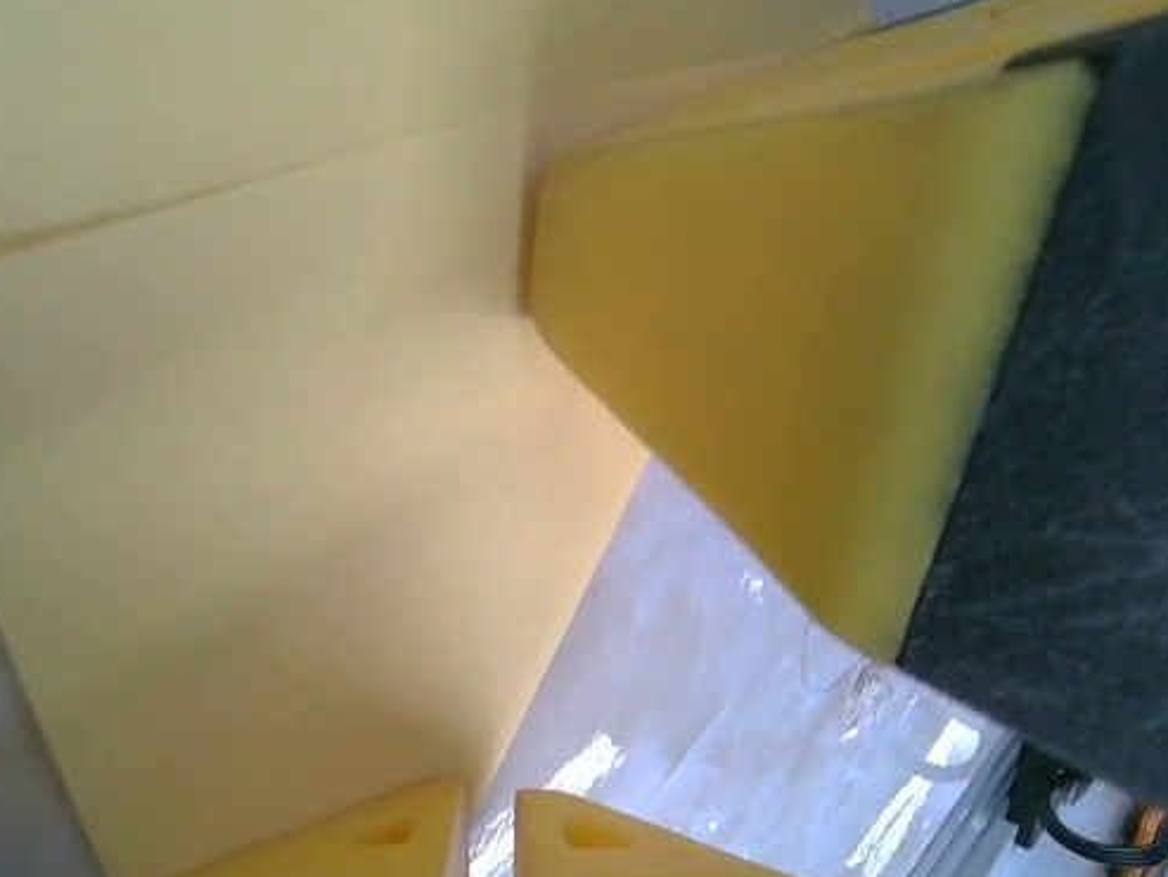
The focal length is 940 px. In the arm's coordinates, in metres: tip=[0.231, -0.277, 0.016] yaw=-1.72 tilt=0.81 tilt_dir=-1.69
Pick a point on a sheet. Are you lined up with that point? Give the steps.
Sheet: at (261, 508)
Spot straight below the gripper: (465, 814)
Error right in the image: about -0.019 m
Error up in the image: about 0.041 m
Image right, in the arm's axes = (cos(yaw), sin(yaw)) = (cos(-1.72), sin(-1.72)) = (-0.149, -0.989)
Image up, in the arm's axes = (-sin(yaw), cos(yaw)) = (0.989, -0.149)
Move = error right * image right + error up * image up = -0.019 * (-0.149, -0.989) + 0.041 * (0.989, -0.149) = (0.043, 0.013) m
Target = tip + move = (0.231, -0.277) + (0.043, 0.013) = (0.274, -0.264) m
Length of the move = sqrt(0.043^2 + 0.013^2) = 0.045 m
Lined up (within 0.02 m)? 0.045 >= 0.02, so no
